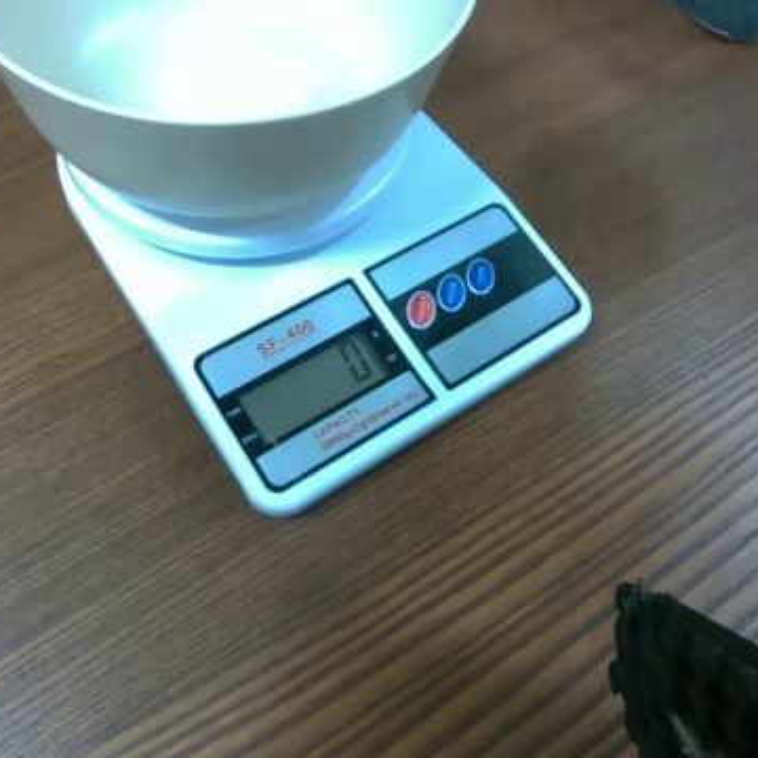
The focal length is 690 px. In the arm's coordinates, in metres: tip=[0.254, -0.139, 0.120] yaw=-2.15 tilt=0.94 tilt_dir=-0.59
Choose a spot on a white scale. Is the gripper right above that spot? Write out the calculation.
White scale: at (333, 344)
Spot straight below the gripper: (296, 686)
Error right in the image ~ 0.010 m
Error up in the image ~ 0.112 m
Image right, in the arm's axes = (cos(yaw), sin(yaw)) = (cos(-2.15), sin(-2.15)) = (-0.547, -0.837)
Image up, in the arm's axes = (-sin(yaw), cos(yaw)) = (0.837, -0.547)
Move = error right * image right + error up * image up = 0.010 * (-0.547, -0.837) + 0.112 * (0.837, -0.547) = (0.088, -0.070) m
Goal = tip + move = (0.254, -0.139) + (0.088, -0.070) = (0.342, -0.209) m
Distance to move = sqrt(0.088**2 + (-0.070)**2) = 0.112 m
Lined up (within 0.02 m)? 0.112 >= 0.02, so no
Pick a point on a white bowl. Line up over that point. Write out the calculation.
White bowl: at (249, 118)
Spot straight below the gripper: (296, 686)
Error right in the image ~ -0.016 m
Error up in the image ~ 0.129 m
Image right, in the arm's axes = (cos(yaw), sin(yaw)) = (cos(-2.15), sin(-2.15)) = (-0.547, -0.837)
Image up, in the arm's axes = (-sin(yaw), cos(yaw)) = (0.837, -0.547)
Move = error right * image right + error up * image up = -0.016 * (-0.547, -0.837) + 0.129 * (0.837, -0.547) = (0.117, -0.057) m
Goal = tip + move = (0.254, -0.139) + (0.117, -0.057) = (0.371, -0.196) m
Distance to move = sqrt(0.117**2 + (-0.057)**2) = 0.130 m
Lined up already (within 0.02 m)? 0.130 >= 0.02, so no
